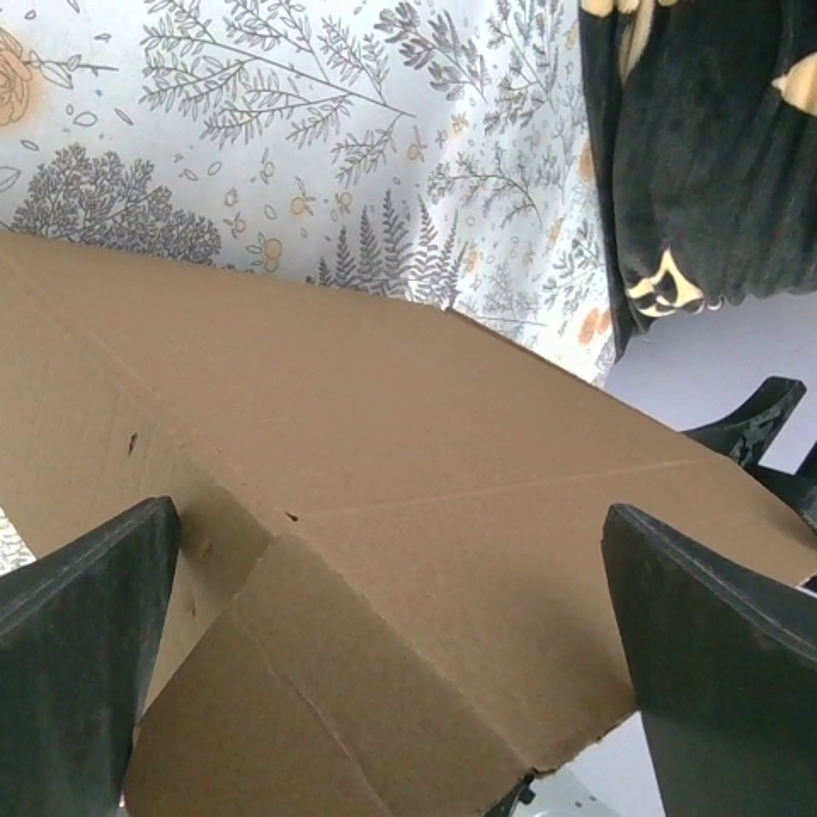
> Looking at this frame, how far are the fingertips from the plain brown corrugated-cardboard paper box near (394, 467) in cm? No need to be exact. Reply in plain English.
The distance separating the plain brown corrugated-cardboard paper box near (394, 467) from the fingertips is 3cm.
